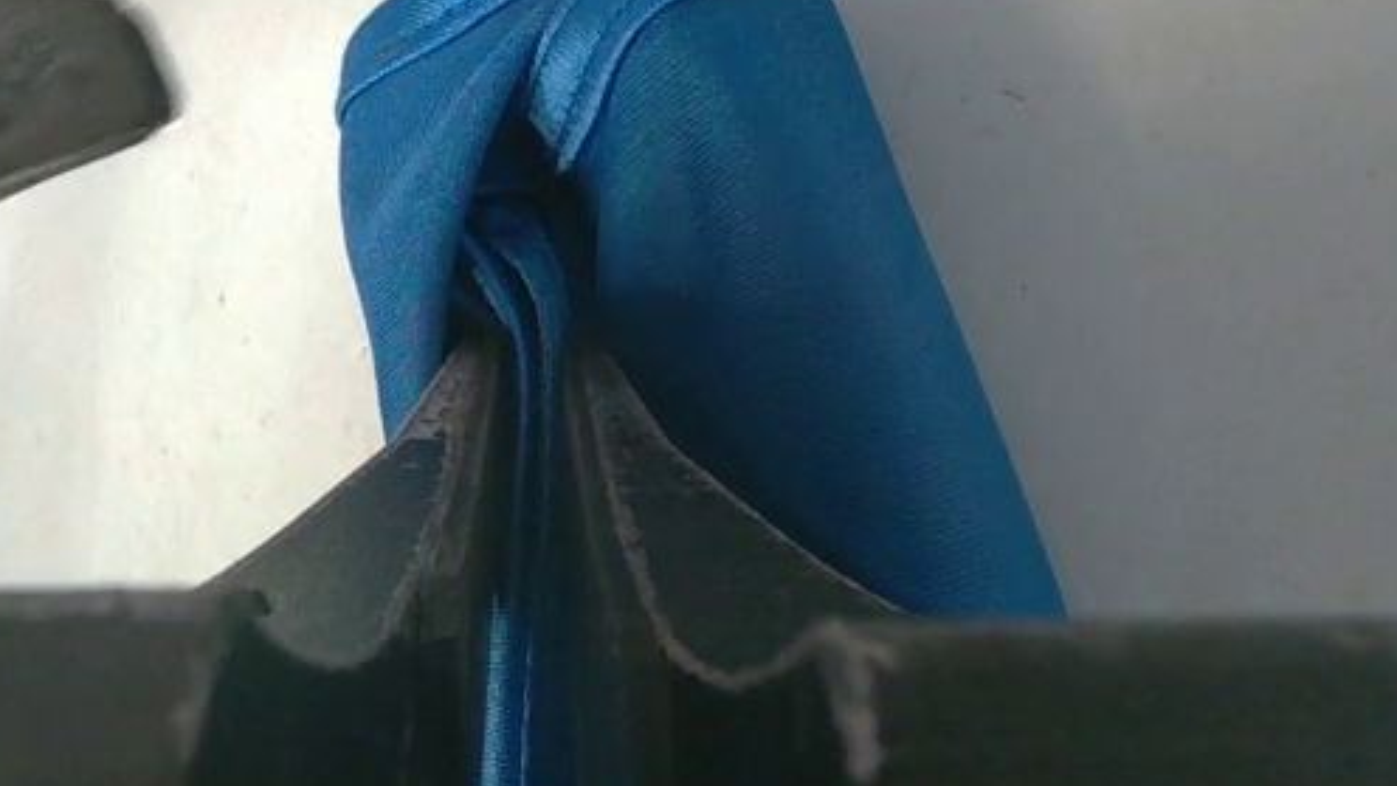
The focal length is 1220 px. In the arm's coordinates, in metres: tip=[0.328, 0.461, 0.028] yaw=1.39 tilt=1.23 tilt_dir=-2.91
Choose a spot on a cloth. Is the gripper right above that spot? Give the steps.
Cloth: at (618, 170)
Spot straight below the gripper: (529, 372)
Offset right in the picture ≈ 0.023 m
Offset up in the picture ≈ 0.020 m
Picture right, in the arm's axes = (cos(yaw), sin(yaw)) = (cos(1.39), sin(1.39)) = (0.180, 0.984)
Picture up, in the arm's axes = (-sin(yaw), cos(yaw)) = (-0.984, 0.180)
Move = offset right * picture right + offset up * picture up = 0.023 * (0.180, 0.984) + 0.020 * (-0.984, 0.180) = (-0.016, 0.026) m
New position = tip + move = (0.328, 0.461) + (-0.016, 0.026) = (0.312, 0.487) m
Length of the move = sqrt((-0.016)^2 + 0.026^2) = 0.031 m
Lined up (within 0.02 m)? 0.031 >= 0.02, so no
